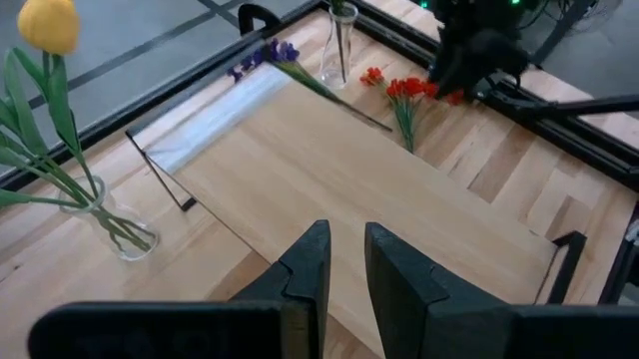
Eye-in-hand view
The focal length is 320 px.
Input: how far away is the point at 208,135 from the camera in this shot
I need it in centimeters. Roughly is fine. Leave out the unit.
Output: 37
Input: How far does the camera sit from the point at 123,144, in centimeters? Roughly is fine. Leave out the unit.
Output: 53
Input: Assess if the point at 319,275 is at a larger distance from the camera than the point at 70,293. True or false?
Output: false
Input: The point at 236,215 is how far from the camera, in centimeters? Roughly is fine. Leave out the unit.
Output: 32
